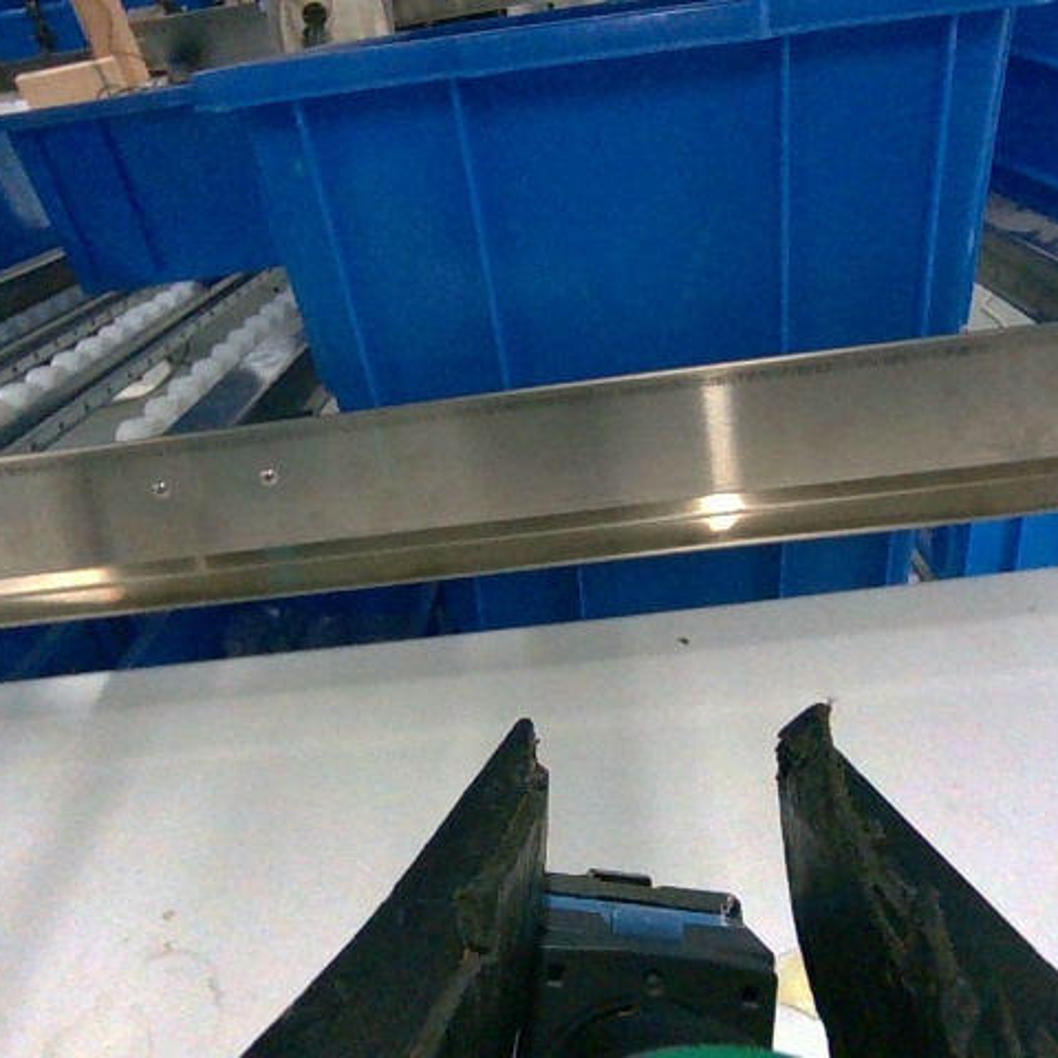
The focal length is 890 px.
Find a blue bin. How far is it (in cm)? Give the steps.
Pixel: (144, 181)
Opposite edges: (117, 98), (150, 282)
Apparent size = √((150 - 117)² + (282 - 98)²) = 187 px
Real size ≈ 16.9 cm
Depth = focal length · real size / apparent size = 890 · 16.9 / 187 = 80.4 cm
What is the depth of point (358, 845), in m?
0.441
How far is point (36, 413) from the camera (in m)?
0.652
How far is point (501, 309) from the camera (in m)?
0.411
